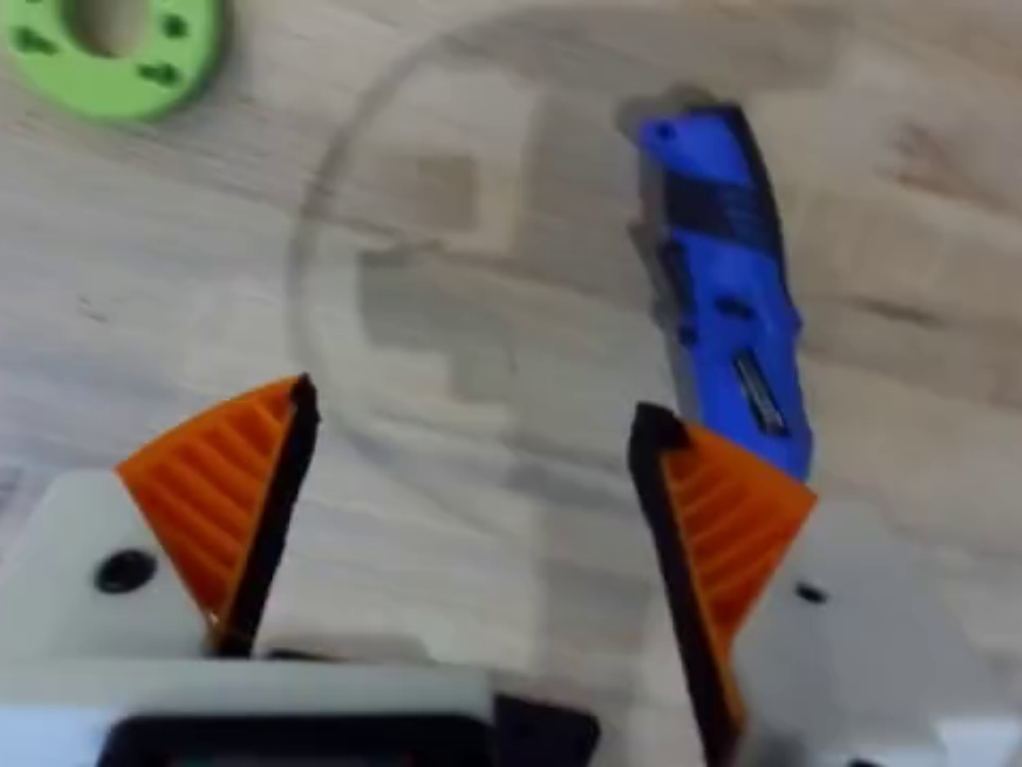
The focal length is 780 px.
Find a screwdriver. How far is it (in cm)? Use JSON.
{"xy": [722, 288], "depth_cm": 33.7}
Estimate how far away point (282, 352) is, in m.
0.381
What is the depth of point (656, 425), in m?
0.187
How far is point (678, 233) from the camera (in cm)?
33.7
